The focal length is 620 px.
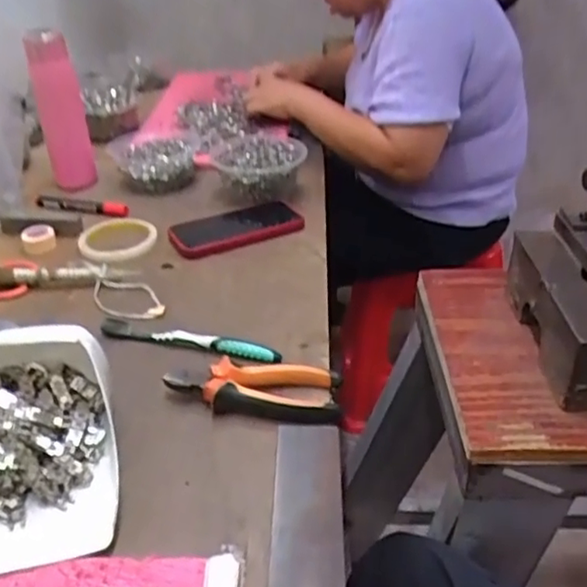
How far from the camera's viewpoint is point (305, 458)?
48.5 cm

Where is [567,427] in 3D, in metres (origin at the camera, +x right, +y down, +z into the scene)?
(0.241, 0.118, 0.549)

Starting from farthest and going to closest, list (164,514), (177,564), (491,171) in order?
(491,171) > (164,514) > (177,564)

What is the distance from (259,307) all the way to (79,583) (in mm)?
334

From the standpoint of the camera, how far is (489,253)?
1.30 m

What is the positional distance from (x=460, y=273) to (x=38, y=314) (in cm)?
50.2

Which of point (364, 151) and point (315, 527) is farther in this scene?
point (364, 151)

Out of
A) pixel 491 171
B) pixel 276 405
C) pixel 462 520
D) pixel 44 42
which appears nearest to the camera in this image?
pixel 276 405

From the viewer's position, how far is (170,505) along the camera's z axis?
0.45 meters

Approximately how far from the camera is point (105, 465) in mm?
471

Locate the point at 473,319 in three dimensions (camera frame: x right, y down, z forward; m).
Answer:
(0.202, 0.029, 0.700)

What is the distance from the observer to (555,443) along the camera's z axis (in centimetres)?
53.9

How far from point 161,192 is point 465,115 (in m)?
0.51

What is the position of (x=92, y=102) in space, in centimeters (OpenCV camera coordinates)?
(-34.9, -33.3, 108.4)

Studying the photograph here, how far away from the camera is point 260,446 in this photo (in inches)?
19.78

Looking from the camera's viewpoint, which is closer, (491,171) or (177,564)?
(177,564)

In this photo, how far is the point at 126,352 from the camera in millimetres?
619

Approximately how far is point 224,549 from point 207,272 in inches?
14.54

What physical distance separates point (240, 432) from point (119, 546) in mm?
134

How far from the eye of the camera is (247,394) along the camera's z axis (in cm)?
52.2

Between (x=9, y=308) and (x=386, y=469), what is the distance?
606mm

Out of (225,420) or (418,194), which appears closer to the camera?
(225,420)

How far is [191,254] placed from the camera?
30.02 inches
